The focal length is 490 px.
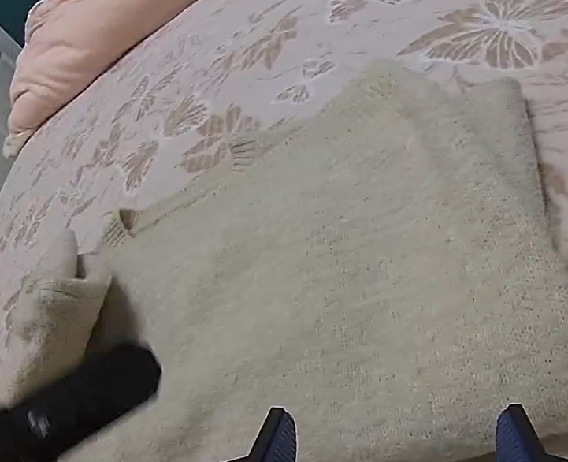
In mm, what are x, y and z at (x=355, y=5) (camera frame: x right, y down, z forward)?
(68, -254, 504)

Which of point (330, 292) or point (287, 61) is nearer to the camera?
point (330, 292)

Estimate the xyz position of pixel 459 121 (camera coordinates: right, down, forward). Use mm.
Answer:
(87, -58, 235)

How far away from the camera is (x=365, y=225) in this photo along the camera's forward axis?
9.74 inches

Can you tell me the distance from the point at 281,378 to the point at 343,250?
0.07 metres

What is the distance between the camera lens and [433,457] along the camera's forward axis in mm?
164

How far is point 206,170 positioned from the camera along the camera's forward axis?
45.5 centimetres

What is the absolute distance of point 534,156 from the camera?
246 mm

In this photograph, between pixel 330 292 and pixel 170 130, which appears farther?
pixel 170 130

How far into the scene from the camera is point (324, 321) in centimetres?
22.2

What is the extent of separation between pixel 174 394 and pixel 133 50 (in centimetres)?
94.7

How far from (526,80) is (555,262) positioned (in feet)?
0.60

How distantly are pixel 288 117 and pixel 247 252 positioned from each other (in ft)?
0.59

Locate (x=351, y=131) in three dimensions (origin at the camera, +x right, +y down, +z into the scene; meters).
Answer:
(0.041, -0.064, 0.308)

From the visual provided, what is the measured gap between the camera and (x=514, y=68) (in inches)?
11.96

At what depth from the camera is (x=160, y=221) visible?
43.2 centimetres

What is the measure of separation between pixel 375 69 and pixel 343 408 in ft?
0.76

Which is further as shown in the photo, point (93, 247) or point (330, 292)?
point (93, 247)

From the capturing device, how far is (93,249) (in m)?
0.52

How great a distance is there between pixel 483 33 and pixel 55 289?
0.36m

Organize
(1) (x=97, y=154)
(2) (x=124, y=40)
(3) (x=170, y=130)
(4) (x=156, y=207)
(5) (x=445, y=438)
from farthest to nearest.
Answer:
1. (2) (x=124, y=40)
2. (1) (x=97, y=154)
3. (3) (x=170, y=130)
4. (4) (x=156, y=207)
5. (5) (x=445, y=438)

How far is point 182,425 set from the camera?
9.48 inches

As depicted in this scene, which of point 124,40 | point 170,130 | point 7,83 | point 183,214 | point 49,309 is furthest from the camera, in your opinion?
point 7,83
